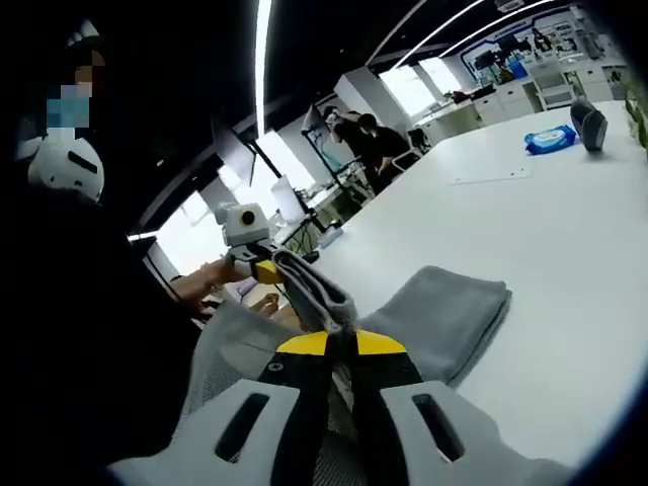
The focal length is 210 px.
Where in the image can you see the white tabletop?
(567, 203)

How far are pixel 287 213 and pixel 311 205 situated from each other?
1546 mm

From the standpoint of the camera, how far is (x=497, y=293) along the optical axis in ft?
0.690

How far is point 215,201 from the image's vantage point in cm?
428.4

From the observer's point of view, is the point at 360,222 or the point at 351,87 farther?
the point at 351,87

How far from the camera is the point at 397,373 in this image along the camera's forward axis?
0.066 meters

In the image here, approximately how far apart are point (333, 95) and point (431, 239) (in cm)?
559.1

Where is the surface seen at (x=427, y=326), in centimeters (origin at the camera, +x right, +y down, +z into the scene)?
(12.0, 11.8, 24.3)

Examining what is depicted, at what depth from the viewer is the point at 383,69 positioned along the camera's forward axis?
4394mm

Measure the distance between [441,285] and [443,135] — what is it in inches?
134.32

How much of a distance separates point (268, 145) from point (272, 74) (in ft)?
6.308

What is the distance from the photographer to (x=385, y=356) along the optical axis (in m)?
0.080

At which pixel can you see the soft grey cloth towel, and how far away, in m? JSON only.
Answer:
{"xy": [447, 308], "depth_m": 0.247}

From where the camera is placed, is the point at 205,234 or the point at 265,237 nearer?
the point at 265,237

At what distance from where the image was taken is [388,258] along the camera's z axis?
1.622 feet

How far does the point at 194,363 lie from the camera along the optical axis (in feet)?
0.693

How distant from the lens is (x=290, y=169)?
4.694 metres

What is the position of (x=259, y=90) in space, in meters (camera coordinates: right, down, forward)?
(-1.092, -2.092, 2.422)

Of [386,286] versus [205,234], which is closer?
[386,286]
